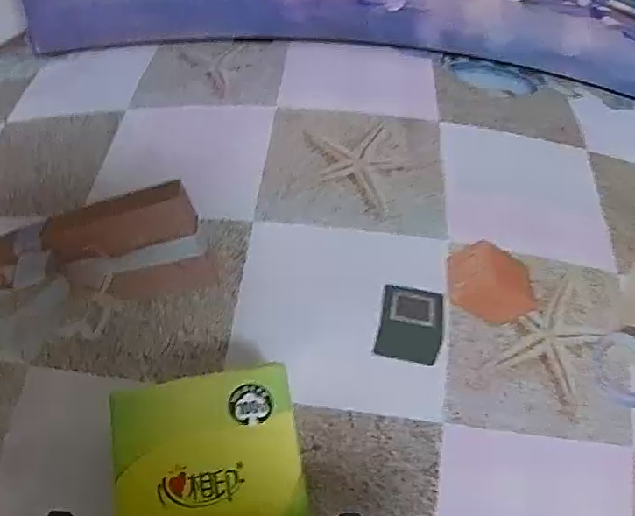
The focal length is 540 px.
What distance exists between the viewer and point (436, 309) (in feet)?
0.55

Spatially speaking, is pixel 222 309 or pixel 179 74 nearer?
pixel 222 309

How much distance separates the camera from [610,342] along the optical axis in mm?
163

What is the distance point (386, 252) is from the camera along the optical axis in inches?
7.09

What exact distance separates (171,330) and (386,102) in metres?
0.13

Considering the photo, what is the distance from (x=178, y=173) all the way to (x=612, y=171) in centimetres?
18.1

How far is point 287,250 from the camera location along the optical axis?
0.592ft

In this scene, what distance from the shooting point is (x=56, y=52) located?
26.0 cm

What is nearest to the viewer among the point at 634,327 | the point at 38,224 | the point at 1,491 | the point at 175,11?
the point at 1,491

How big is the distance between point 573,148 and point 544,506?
0.15 m

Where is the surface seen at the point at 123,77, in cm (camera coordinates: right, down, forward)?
(-8.8, -9.2, 24.2)

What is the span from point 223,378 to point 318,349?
38mm

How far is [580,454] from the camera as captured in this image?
0.469ft

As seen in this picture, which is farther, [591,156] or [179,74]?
[179,74]

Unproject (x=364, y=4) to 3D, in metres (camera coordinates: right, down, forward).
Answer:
(0.027, -0.120, 0.235)

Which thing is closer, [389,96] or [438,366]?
[438,366]

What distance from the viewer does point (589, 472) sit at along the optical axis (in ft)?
0.46

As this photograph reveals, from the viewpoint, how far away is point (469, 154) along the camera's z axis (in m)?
0.21

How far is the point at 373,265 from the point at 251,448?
0.08 meters

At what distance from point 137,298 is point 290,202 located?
0.208 feet

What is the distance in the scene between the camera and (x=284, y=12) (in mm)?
242

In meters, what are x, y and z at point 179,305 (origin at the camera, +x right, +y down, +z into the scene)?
(-0.045, 0.015, 0.169)

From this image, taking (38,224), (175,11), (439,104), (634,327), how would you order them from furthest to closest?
(175,11) > (439,104) > (38,224) > (634,327)
